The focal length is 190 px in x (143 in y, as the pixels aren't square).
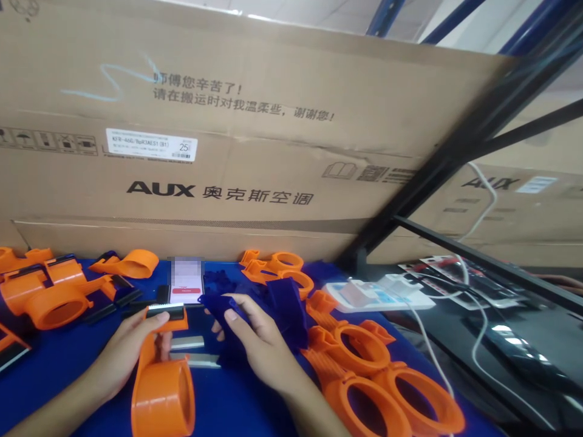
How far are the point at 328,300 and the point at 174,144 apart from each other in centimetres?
49.0

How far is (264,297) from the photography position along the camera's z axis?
1.446ft

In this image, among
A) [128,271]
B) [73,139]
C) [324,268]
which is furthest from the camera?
[324,268]

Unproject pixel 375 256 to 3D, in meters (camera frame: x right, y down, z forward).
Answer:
(0.221, 0.148, 0.746)

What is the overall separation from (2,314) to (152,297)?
32.0 cm

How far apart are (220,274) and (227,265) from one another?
0.146 ft

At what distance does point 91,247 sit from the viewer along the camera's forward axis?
0.331m

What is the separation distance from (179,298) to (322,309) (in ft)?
0.982

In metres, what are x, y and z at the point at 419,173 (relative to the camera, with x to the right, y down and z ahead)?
(0.236, -0.125, 0.547)

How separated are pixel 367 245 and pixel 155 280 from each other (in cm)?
55.1

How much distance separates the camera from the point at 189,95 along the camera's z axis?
0.248 metres

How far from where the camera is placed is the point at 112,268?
1.049ft

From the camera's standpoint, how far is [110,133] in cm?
21.2

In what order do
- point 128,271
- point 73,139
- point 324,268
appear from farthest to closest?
point 324,268 > point 128,271 > point 73,139

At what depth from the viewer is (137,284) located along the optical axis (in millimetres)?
342

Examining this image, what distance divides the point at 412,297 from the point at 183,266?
0.538m

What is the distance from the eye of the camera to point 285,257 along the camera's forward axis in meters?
0.579

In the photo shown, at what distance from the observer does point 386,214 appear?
1.932 feet

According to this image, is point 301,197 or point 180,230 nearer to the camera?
point 180,230

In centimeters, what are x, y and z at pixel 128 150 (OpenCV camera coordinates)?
(-24.9, -14.9, 23.9)

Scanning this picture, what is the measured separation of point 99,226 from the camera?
0.986 ft

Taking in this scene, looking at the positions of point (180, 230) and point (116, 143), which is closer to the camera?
point (116, 143)
